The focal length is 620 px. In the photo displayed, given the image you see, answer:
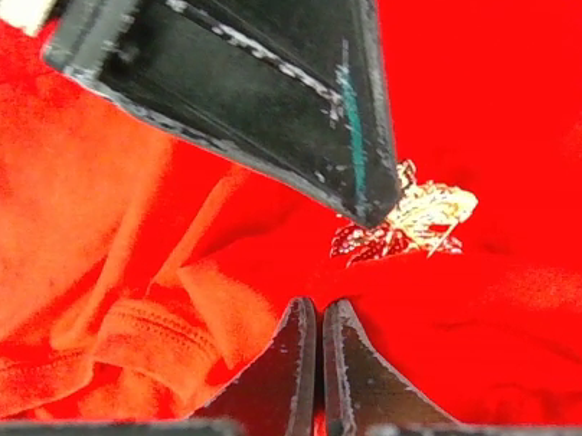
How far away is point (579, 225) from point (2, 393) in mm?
241

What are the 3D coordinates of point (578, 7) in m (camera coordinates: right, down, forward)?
(0.106, -0.078, 0.226)

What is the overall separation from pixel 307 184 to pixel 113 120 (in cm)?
15.2

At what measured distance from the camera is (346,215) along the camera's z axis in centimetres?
15.8

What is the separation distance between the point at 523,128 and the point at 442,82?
3.5 cm

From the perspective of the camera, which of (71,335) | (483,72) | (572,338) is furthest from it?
(71,335)

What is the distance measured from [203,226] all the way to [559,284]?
5.07 inches

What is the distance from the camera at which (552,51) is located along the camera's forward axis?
229 millimetres

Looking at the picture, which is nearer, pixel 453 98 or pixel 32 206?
pixel 453 98

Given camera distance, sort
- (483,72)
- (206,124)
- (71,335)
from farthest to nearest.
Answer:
(71,335) > (483,72) > (206,124)

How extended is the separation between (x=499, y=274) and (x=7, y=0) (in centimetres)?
16.2

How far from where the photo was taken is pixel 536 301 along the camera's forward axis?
0.20 m

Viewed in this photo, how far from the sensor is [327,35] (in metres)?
0.13

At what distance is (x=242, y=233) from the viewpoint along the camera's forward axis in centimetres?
24.0

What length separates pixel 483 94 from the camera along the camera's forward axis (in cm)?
23.4

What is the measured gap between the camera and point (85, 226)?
0.27 m

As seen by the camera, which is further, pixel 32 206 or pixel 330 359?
pixel 32 206

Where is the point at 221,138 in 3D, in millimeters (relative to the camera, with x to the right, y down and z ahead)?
(-15, -17, 139)

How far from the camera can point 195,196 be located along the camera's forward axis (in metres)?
0.24

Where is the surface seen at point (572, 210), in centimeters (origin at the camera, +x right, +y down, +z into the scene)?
(10.6, -0.3, 22.7)

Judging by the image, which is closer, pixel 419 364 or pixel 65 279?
pixel 419 364

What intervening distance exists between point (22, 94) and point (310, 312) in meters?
0.20

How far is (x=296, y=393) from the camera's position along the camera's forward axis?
8.8 centimetres
